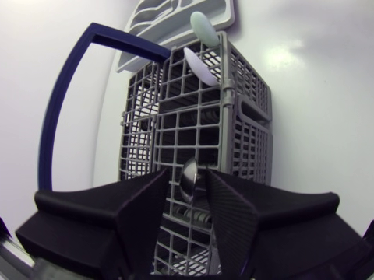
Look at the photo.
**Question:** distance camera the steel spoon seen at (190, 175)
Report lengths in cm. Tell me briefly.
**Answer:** Depth: 10.4 cm.

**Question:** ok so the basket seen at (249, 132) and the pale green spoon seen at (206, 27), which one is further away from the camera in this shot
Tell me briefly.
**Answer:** The basket, it's more distant.

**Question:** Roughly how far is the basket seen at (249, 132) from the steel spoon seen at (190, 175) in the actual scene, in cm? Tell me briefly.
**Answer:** It comes to 6.7 cm.

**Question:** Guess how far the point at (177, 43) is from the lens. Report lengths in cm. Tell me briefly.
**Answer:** About 30.7 cm.

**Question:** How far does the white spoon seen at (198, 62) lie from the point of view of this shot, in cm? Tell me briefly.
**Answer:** The depth is 10.5 cm.

